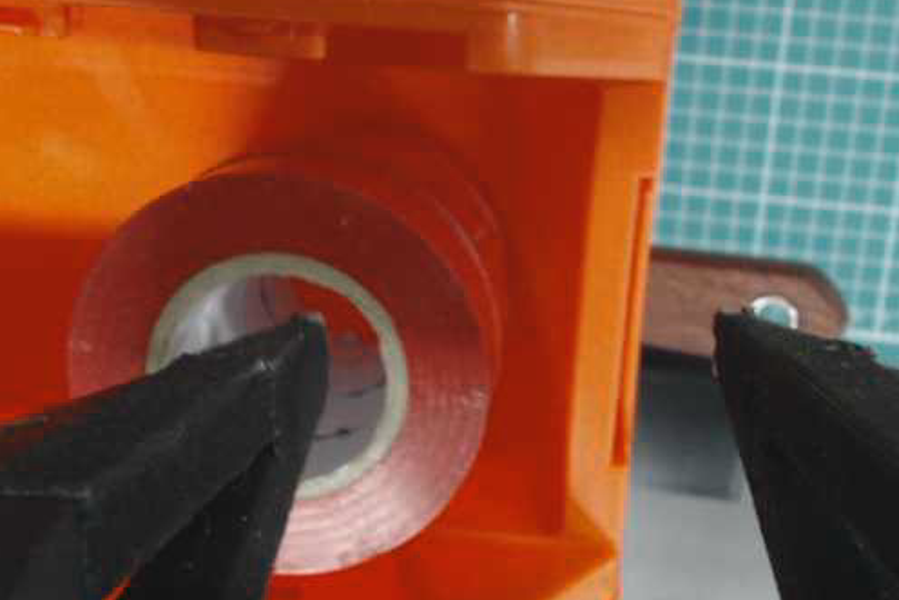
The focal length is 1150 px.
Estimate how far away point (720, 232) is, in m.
0.452
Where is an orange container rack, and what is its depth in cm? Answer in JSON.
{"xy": [193, 17], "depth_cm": 16.5}
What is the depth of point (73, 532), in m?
0.090
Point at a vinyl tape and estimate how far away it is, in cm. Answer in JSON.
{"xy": [200, 269], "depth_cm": 16.4}
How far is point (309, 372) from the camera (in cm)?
15.4
